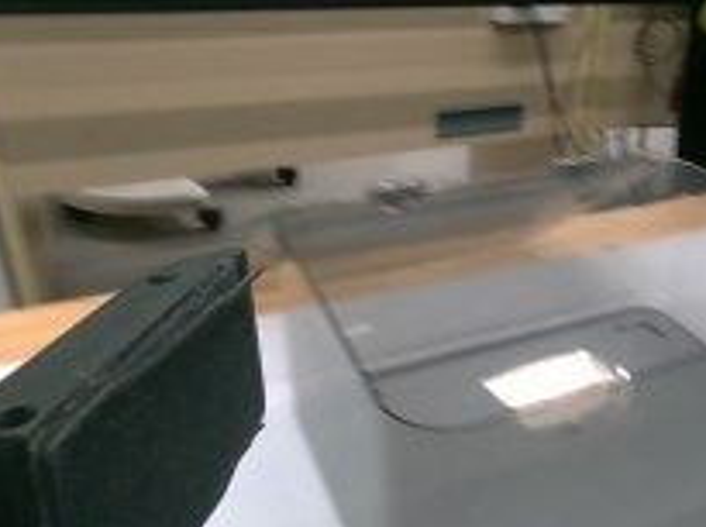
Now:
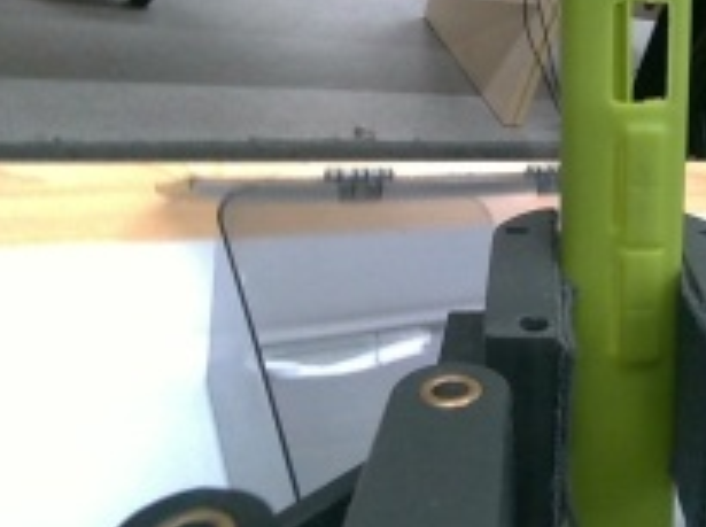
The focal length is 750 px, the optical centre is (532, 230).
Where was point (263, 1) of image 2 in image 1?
[320, 197]
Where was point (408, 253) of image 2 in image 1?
[462, 270]
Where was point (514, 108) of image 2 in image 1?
hidden
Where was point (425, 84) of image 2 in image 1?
hidden
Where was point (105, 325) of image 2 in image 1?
hidden
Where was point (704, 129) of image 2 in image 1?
out of view
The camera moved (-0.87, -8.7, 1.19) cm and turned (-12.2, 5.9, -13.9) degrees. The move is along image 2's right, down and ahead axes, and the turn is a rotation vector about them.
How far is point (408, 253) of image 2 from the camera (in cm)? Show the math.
In image 1: (462, 270)
Lens distortion: small
Corrected for the turn = (462, 270) rotated by (12.2, -5.9, 13.9) degrees = (394, 82)
Shift in y = 82 - 253 = -171 px
Pixels from centre = 82 - 230 = -148 px
Depth = (focal length × move down - pixels from centre × move ahead) / shift = (750 × (-8.7) - (-148) × 1.19) / (-171) = (-6525 - (-176.12)) / (-171) = -6348.88 / (-171) = 37.1 cm
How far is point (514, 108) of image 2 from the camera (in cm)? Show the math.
In image 1: hidden, so can't triangulate
Estimated depth ≈ 188.5 cm
